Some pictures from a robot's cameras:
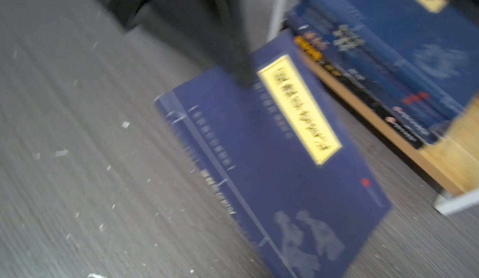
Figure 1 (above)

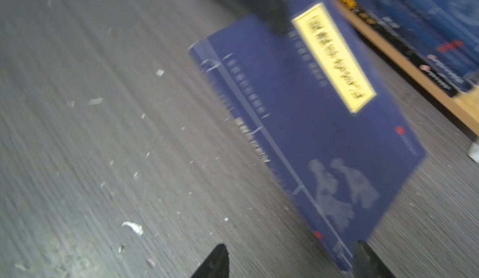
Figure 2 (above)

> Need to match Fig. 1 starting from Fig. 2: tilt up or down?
Up.
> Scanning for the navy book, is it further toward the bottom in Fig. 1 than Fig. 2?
Yes.
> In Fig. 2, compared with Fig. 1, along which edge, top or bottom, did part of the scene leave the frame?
Top.
